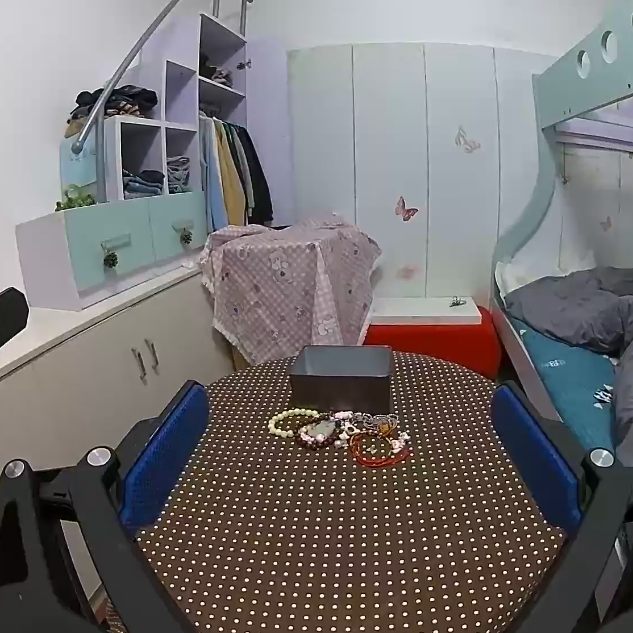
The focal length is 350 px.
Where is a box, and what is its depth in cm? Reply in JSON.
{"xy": [328, 378], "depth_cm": 47.9}
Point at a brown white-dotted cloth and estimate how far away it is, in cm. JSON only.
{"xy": [287, 548], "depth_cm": 27.0}
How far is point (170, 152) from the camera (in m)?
1.322
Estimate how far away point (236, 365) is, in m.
1.463
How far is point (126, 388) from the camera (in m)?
0.854
